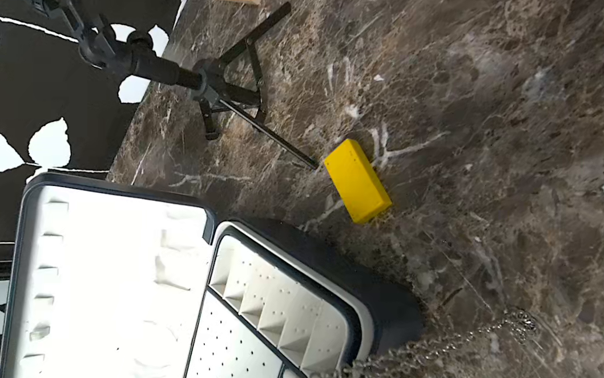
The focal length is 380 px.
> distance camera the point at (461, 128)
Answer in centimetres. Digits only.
29.5
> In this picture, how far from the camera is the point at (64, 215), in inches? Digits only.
10.5
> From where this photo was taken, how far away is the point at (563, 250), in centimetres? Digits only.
25.7
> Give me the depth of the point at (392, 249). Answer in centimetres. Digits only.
31.8
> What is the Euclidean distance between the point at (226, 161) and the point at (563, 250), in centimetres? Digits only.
30.5
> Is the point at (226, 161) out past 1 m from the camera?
no
